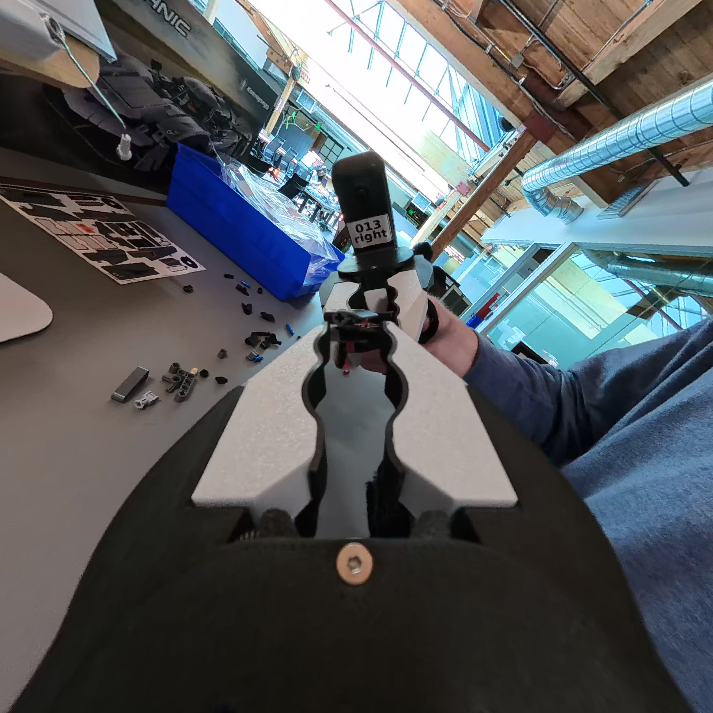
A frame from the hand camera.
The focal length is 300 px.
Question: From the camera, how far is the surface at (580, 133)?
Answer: roughly 3.299 m

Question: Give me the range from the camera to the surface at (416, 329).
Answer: roughly 0.193 m

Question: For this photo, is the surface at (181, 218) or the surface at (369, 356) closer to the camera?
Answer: the surface at (369, 356)

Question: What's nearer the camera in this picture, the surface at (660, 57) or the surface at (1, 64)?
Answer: the surface at (1, 64)

